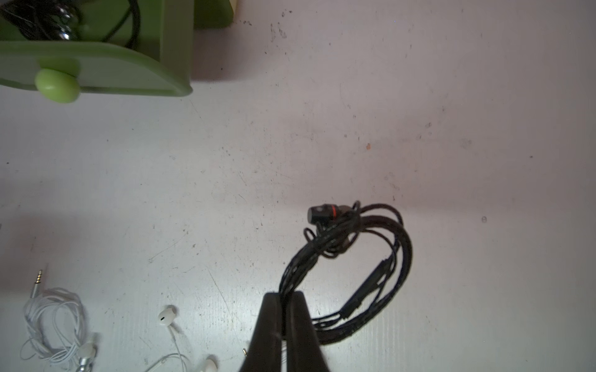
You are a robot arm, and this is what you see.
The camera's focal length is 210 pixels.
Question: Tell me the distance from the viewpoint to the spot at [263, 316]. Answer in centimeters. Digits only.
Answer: 7.7

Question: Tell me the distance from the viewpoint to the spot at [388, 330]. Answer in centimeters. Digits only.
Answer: 20.7

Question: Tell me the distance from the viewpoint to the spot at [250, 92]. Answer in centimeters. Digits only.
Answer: 24.7

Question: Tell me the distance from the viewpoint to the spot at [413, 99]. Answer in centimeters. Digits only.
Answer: 22.4

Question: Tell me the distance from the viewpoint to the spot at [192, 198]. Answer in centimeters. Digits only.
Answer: 24.4

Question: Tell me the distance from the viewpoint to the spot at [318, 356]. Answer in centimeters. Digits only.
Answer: 6.0

